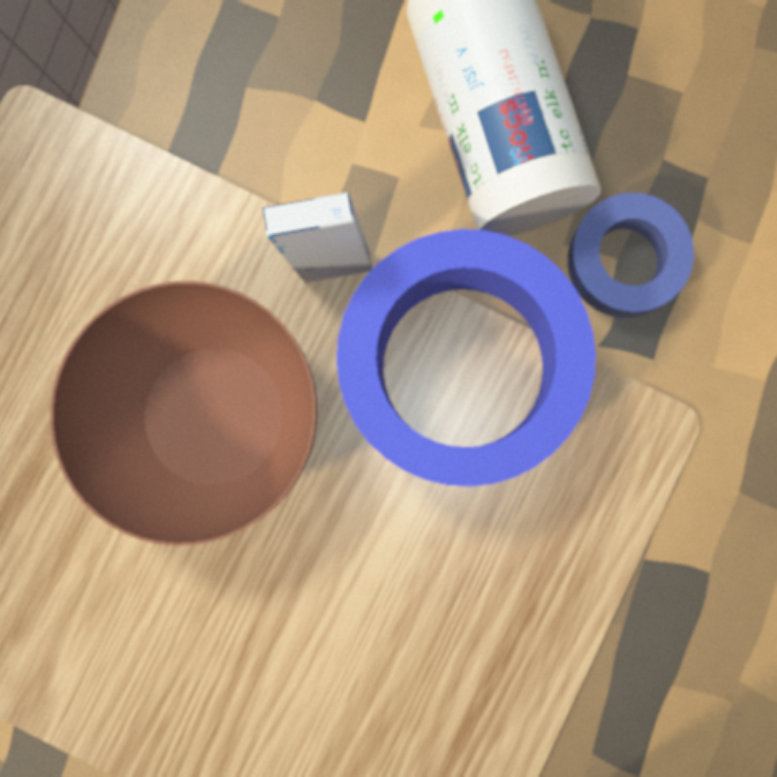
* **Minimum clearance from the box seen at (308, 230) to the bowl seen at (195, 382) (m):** 0.02 metres
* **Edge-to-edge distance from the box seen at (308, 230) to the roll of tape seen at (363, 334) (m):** 0.01 metres
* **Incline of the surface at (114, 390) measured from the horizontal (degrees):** 54°
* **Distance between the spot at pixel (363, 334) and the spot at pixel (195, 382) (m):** 0.09 metres
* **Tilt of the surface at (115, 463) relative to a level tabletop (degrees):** 57°
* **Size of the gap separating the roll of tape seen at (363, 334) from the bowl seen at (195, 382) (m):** 0.01 metres
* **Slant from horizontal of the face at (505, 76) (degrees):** 2°
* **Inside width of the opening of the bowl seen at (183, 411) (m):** 0.11 metres
